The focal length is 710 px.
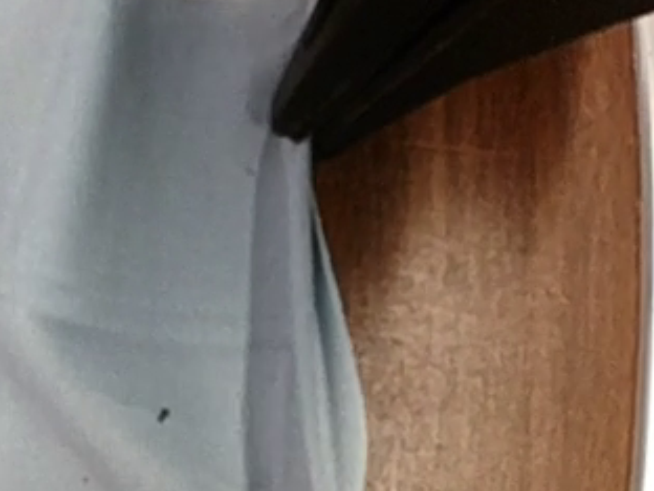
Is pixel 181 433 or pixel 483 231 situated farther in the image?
pixel 483 231

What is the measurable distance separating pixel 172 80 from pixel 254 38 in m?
0.020

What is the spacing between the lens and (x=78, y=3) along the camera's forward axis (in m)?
0.133

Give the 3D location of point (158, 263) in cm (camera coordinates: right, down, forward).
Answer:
(-3.1, 0.3, 12.6)

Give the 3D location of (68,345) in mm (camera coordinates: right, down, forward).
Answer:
(-46, 18, 118)

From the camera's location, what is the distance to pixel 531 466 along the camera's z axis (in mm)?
134

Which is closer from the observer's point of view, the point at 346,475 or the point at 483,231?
the point at 346,475

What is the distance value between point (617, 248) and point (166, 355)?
100mm

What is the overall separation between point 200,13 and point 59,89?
0.033m

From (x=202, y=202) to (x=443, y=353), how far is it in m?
0.055

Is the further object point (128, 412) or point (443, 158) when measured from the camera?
point (443, 158)

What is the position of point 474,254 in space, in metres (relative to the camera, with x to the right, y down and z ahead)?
(0.030, 0.002, 0.142)

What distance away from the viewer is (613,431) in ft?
0.459

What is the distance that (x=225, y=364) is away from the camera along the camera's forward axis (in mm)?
125

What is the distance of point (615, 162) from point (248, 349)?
95 millimetres

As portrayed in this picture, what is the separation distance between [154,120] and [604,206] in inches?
3.94

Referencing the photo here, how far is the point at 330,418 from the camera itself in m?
0.123

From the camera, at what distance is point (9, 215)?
0.121 meters

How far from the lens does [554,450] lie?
0.136m

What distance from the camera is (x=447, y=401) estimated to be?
0.436 feet

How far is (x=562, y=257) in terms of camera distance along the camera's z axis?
0.147 meters
